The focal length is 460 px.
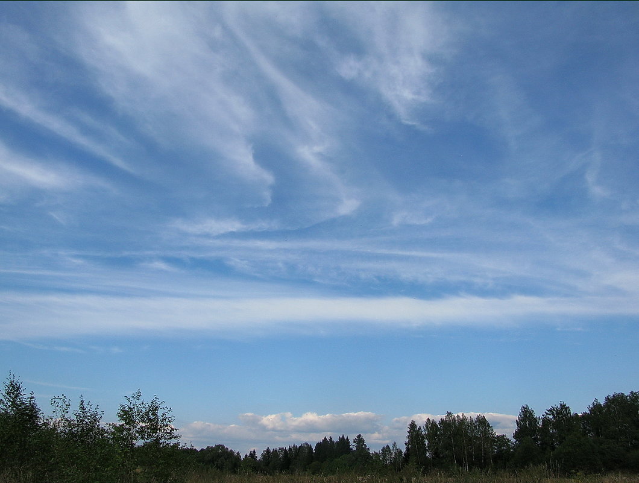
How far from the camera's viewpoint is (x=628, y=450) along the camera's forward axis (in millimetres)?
73250

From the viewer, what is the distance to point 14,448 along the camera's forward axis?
2345 cm

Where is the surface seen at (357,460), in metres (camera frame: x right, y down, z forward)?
(4.82, 27.55, 58.25)

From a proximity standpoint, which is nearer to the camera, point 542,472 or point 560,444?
point 542,472

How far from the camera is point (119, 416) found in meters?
20.5

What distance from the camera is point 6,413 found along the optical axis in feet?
81.8

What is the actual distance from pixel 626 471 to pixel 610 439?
1542 centimetres

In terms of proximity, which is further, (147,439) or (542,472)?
(542,472)

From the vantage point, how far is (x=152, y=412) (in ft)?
68.7

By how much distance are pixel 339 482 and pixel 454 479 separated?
705 centimetres

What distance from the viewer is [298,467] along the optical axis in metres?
40.1

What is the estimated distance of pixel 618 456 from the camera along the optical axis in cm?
6712

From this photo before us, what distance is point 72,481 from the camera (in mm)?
19375

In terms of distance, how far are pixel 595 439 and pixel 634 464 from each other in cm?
864

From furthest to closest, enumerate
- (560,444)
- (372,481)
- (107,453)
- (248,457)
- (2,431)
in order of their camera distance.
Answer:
(560,444)
(248,457)
(372,481)
(2,431)
(107,453)

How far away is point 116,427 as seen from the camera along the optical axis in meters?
20.2

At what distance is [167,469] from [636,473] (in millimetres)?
63461

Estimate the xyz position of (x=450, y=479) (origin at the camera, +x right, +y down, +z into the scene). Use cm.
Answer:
(818, 1489, 2902)

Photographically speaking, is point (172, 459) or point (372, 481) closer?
point (172, 459)

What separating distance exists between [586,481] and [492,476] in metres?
5.53

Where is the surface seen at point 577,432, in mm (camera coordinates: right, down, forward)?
(40586, 30095, 72875)

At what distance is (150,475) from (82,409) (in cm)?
720

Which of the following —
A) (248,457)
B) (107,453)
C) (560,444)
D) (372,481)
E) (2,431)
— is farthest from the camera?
(560,444)
